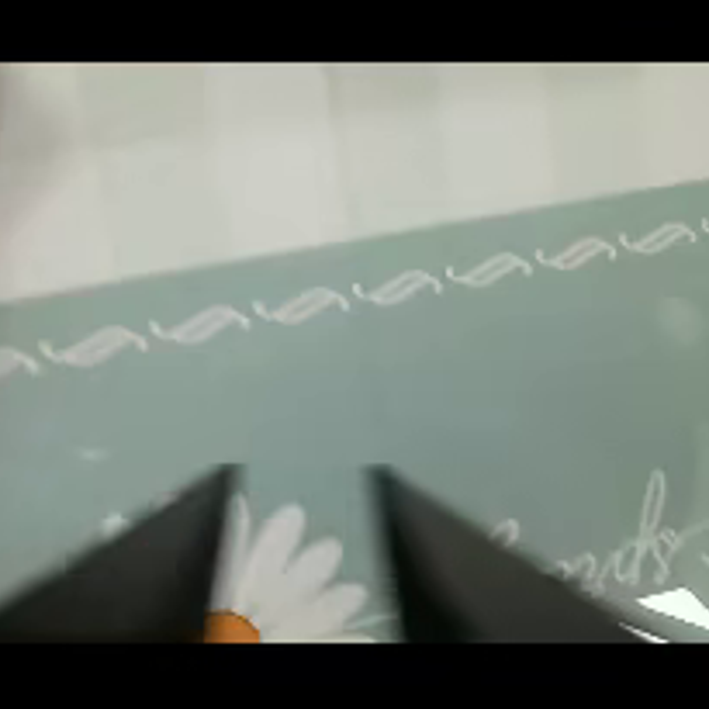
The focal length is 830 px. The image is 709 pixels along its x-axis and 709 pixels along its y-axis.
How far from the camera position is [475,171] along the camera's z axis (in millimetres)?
288

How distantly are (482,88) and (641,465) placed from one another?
0.504ft

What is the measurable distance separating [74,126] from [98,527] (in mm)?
127

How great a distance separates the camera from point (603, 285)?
309 mm

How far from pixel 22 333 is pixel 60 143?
2.33 inches

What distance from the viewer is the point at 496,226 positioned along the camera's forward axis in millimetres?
293

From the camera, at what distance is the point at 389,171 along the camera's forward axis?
10.99 inches

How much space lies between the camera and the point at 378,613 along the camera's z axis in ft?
0.984

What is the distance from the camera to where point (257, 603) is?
0.940 feet

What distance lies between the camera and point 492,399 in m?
0.302

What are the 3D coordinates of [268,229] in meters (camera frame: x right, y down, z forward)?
(-0.028, -0.041, 0.270)

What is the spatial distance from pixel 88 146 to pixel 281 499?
0.131m

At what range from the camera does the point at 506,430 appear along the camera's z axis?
305mm

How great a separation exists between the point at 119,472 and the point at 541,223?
0.554 feet

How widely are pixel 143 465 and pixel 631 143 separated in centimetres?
20.5

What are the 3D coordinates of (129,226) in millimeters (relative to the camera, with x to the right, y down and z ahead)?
(-70, -40, 258)

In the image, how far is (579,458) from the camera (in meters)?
0.315

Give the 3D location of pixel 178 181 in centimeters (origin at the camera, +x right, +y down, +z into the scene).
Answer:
(-5.5, -5.4, 26.0)
